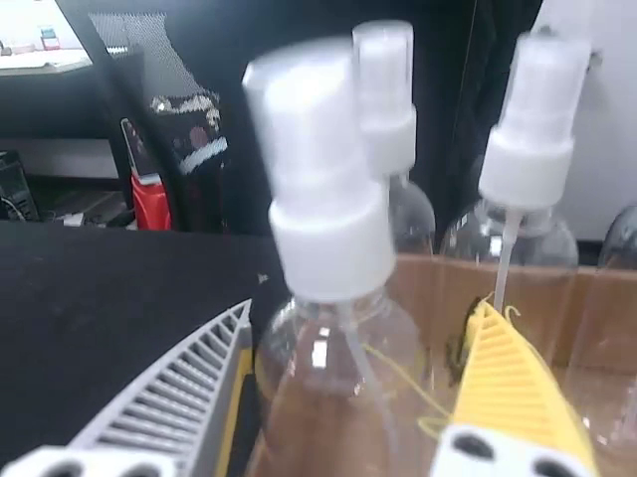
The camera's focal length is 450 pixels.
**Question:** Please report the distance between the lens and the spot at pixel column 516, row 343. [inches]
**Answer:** 4 in.

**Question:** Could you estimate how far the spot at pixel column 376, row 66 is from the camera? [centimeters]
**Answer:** 13 cm.

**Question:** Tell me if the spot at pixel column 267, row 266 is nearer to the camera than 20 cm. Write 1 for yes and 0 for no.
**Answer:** 0

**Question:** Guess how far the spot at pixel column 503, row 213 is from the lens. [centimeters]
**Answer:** 13 cm.

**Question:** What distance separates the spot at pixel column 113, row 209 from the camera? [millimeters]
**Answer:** 1580 mm.

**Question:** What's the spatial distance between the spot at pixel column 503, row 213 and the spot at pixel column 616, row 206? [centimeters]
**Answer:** 182 cm.

